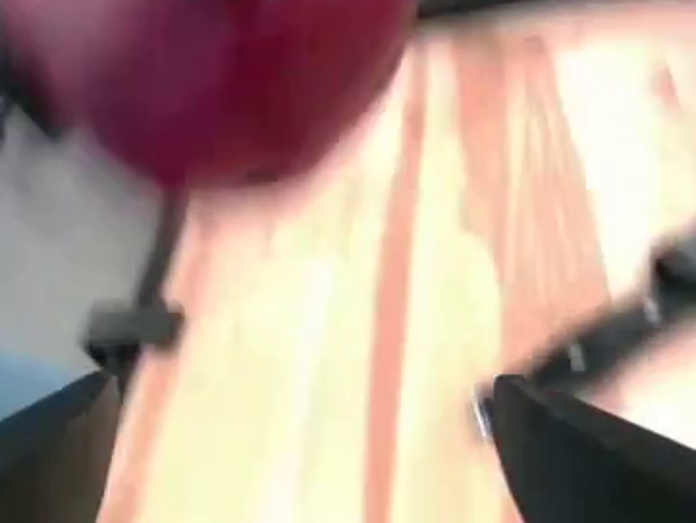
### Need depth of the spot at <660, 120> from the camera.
36.0 cm

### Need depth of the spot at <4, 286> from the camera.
154.0 cm

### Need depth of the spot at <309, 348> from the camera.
31.3 cm

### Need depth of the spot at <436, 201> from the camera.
35.7 cm

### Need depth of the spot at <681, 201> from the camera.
32.5 cm

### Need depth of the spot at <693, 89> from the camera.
36.8 cm

